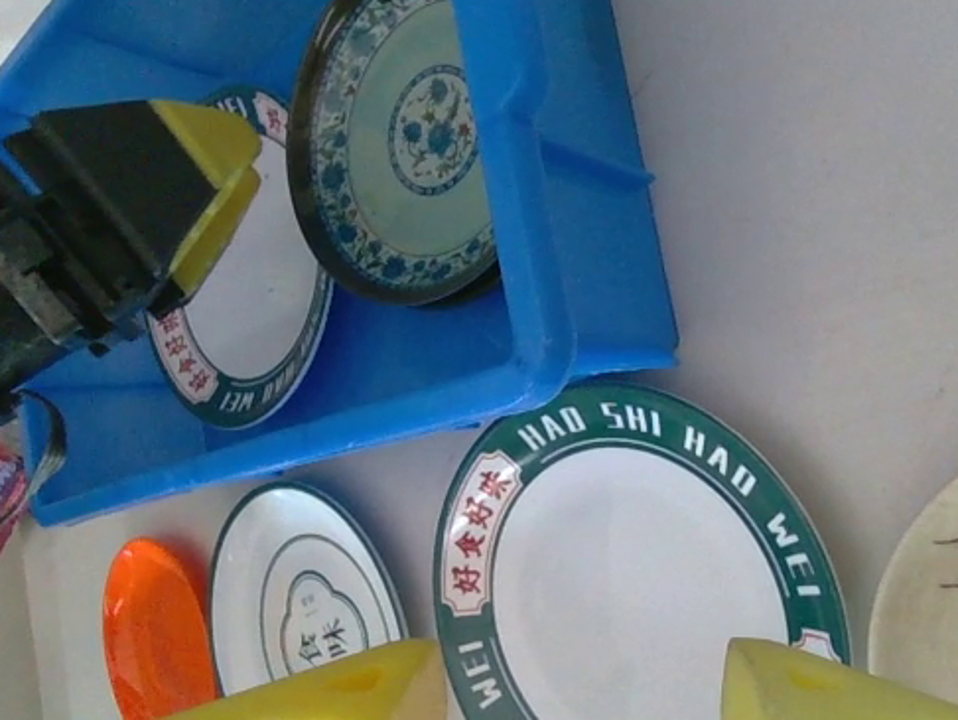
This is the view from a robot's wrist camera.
### Sideways, where's the plastic bin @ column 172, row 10 compared to the fingertips? Roughly is fine.
left 8 inches

### For the green-rimmed plate @ column 237, row 350, what's the left/right correction for the gripper? Roughly is fine.
left 8 inches

### How much reach is still needed along the approach axis to get level with the lettered plate @ column 619, row 537? Roughly is fine.
approximately 7 inches

### Tell me whether the lettered plate @ column 619, row 537 sits left of the fingers.
no

### Measured only along the gripper's pointing direction, how far away from the fingertips is the plastic bin? Roughly is fine.
approximately 13 inches

### gripper pushed 5 inches where it points... still short of the green-rimmed plate @ column 237, row 350?
yes

